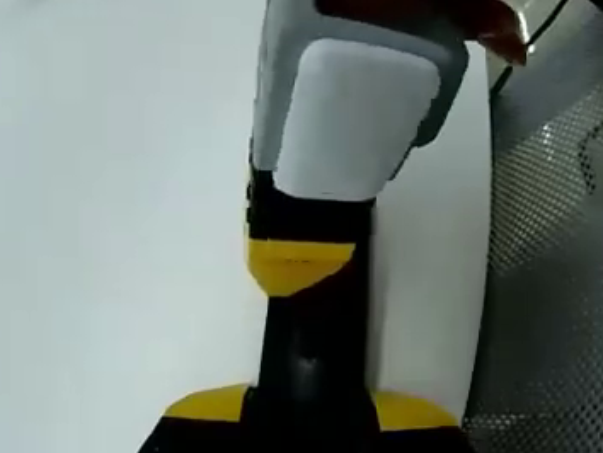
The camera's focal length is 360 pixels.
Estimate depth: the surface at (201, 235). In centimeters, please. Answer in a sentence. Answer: The surface at (201, 235) appears at a camera distance of 16.1 cm.
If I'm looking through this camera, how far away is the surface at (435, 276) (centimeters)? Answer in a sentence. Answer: The range from the camera to the surface at (435, 276) is 14.9 cm.
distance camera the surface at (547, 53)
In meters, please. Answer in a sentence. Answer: The estimated depth of the surface at (547, 53) from the camera is 0.163 m.
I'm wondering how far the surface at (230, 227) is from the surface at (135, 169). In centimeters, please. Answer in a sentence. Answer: The distance separating the surface at (135, 169) and the surface at (230, 227) is roughly 6.8 cm.
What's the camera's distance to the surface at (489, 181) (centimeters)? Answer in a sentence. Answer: The surface at (489, 181) lies at roughly 17.2 cm from the camera.
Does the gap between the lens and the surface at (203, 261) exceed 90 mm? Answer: yes
